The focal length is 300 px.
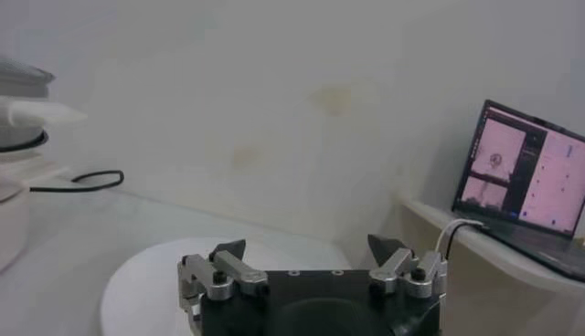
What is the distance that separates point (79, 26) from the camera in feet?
1.83

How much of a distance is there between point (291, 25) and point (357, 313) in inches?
24.26

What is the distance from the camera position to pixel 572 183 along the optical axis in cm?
70.1

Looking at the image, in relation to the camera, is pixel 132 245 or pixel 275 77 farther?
pixel 275 77

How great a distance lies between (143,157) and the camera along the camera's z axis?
63.0cm

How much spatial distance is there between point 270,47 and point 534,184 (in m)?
0.67

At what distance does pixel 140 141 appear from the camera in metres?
0.62

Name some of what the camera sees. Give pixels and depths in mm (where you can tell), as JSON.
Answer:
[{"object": "laptop", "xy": [530, 173], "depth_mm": 676}, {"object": "black cable", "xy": [88, 189]}]

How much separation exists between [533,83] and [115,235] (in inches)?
37.79

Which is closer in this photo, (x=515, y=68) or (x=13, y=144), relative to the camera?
(x=13, y=144)

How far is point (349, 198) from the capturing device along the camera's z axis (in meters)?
0.72

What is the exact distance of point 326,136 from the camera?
681mm

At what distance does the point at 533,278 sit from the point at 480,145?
33.0 cm

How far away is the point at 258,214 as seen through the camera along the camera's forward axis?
69.1 centimetres

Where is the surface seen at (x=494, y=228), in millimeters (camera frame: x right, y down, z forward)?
(378, 104, 564)

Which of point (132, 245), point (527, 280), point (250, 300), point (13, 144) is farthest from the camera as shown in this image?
point (132, 245)

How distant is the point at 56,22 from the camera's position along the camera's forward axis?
21.67 inches

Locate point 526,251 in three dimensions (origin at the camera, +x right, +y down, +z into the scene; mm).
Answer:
(366, 123, 469)
